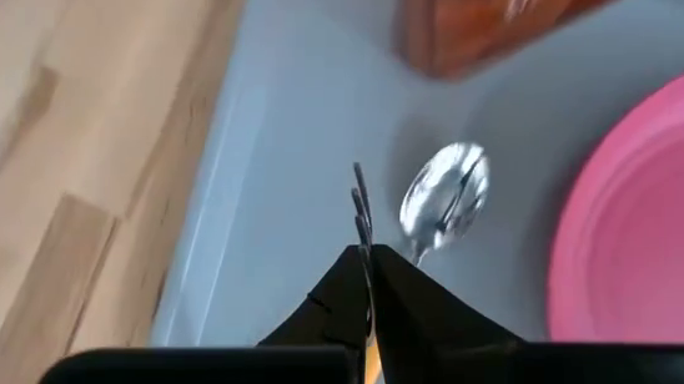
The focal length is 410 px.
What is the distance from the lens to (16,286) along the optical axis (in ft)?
0.757

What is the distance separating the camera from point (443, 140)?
234mm

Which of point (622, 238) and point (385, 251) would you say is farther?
point (622, 238)

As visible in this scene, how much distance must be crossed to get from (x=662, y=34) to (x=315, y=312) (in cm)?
27.4

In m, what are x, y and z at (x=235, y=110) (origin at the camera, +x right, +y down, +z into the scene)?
(-0.061, -0.047, 0.232)

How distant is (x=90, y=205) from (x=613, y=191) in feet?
0.969

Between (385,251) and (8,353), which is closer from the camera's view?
(385,251)

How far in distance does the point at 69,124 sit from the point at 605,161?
11.80 inches

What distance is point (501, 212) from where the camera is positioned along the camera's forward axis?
0.235 m

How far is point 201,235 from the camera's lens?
232 mm

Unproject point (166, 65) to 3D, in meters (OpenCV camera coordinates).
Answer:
(-0.101, -0.073, 0.231)

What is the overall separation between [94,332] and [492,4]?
0.298 meters

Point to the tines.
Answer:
(358, 205)

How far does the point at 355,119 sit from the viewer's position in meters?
0.233

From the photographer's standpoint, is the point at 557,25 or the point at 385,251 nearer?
the point at 385,251

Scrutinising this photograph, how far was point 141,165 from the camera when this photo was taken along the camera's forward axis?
0.760 feet

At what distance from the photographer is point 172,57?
9.11 inches

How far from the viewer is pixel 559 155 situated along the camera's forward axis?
0.235m
